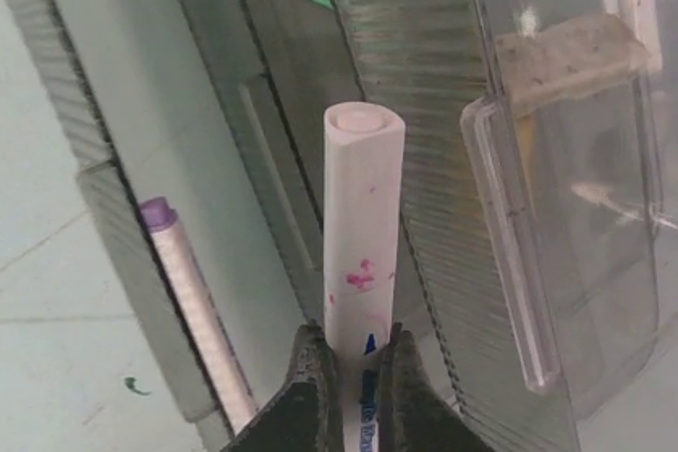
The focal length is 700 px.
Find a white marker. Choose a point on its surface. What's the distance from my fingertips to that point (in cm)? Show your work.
Where the fingertips would meet: pixel (362, 338), depth ≈ 14.9 cm
White marker: pixel (366, 130), depth ≈ 10.3 cm
Forward = object depth - fingertip depth = 10.3 - 14.9 = -4.6 cm
Right of the fingertips ≈ 0.1 cm
Down from the fingertips ≈ -3.6 cm
Straight-line distance = √(forward² + right² + down²) = √((-4.6)² + 0.1² + (-3.6)²) = 5.8 cm
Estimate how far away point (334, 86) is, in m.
0.221
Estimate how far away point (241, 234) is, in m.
0.286
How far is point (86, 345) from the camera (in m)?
0.263
